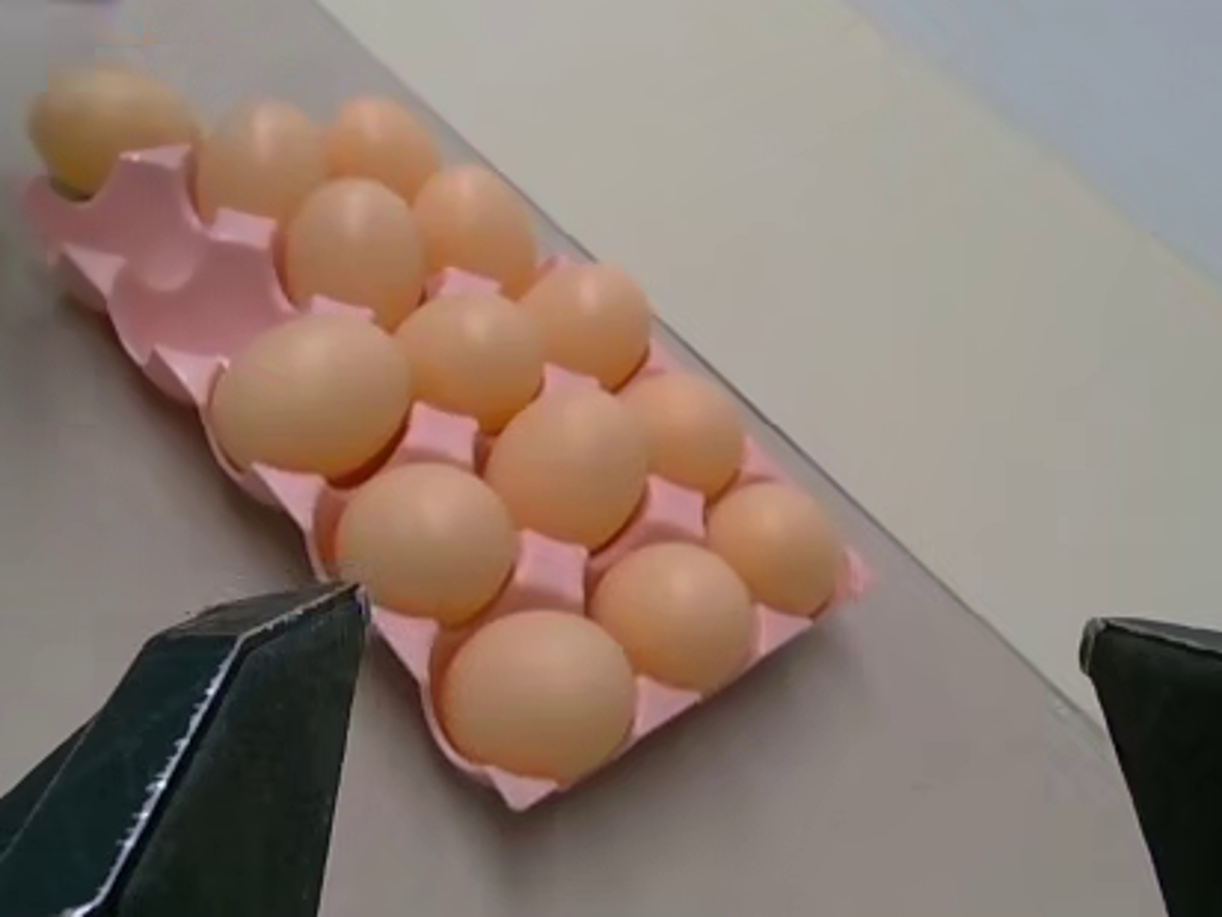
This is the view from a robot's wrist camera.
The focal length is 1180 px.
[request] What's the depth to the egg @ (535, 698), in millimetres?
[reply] Approx. 248 millimetres
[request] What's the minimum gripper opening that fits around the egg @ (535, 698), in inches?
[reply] Approx. 1.7 inches
